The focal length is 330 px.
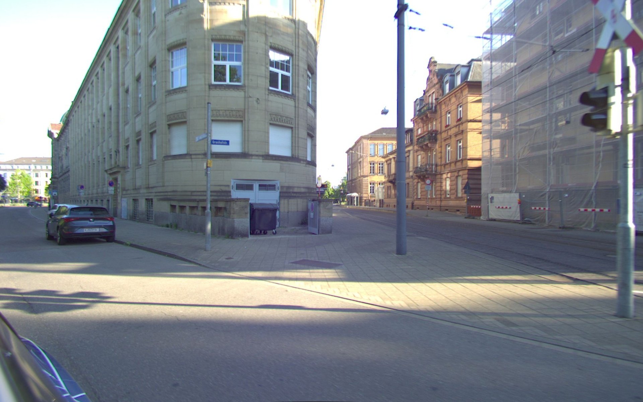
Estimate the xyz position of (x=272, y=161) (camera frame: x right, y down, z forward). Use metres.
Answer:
(-2.48, -2.09, 18.70)

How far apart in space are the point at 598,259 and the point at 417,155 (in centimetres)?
3779

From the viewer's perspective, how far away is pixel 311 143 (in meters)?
22.9

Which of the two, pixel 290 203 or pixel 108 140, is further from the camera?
pixel 108 140

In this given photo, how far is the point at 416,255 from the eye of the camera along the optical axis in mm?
9179

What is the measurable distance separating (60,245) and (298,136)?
41.6ft

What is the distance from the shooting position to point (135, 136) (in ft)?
79.5

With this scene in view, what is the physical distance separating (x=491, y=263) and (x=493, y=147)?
1980 cm

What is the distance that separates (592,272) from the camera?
6.72 meters

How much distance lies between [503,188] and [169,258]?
22.5 m

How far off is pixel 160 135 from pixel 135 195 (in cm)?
654

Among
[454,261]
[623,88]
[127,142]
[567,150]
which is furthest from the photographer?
[127,142]

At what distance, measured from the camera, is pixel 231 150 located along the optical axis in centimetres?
1835

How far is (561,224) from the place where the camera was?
1863 centimetres

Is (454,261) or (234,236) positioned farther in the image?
(234,236)

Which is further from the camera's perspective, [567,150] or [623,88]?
[567,150]

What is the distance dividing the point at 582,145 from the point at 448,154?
19.0 metres

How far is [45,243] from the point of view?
44.6 ft

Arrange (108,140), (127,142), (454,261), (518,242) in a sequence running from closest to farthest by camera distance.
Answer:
1. (454,261)
2. (518,242)
3. (127,142)
4. (108,140)

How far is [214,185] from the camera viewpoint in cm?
1785

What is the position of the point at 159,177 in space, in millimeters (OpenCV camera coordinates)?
(-9182, -1299, 19509)

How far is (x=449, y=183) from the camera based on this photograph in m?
35.9

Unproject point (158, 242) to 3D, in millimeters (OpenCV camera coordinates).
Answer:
(-6116, 1582, 12929)
